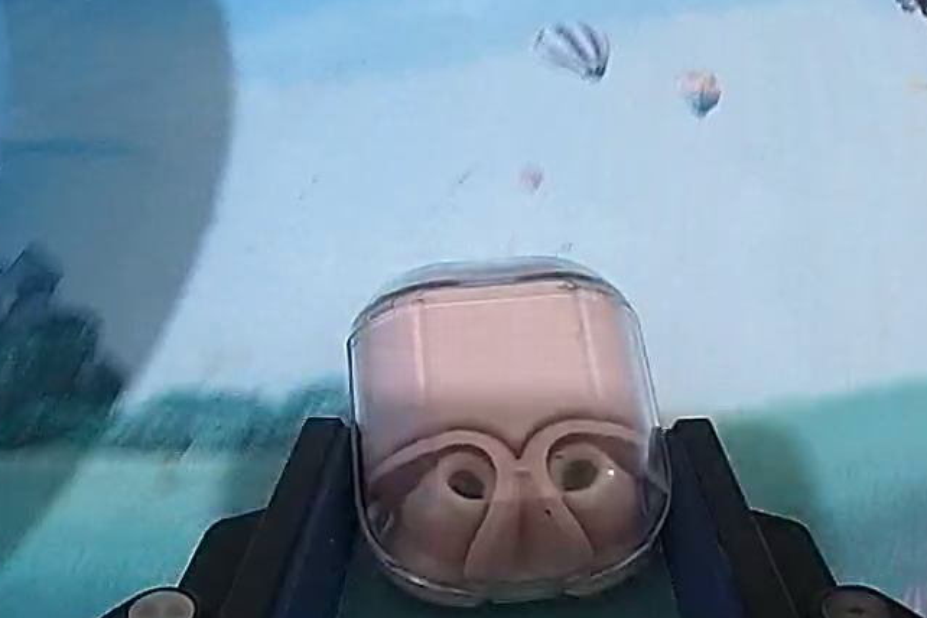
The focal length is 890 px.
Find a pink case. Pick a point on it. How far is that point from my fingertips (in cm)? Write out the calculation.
Where the fingertips would meet: at (505, 446), depth ≈ 13.1 cm
Pink case: at (497, 386), depth ≈ 11.4 cm
Forward = object depth − fingertip depth = 11.4 − 13.1 = -1.7 cm
Right of the fingertips ≈ -0.1 cm
Down from the fingertips ≈ -1.3 cm
Distance = √(forward² + right² + down²) = √((-1.7)² + (-0.1)² + (-1.3)²) = 2.1 cm
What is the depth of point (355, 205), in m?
0.15
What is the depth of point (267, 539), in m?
0.09
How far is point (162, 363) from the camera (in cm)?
13.2
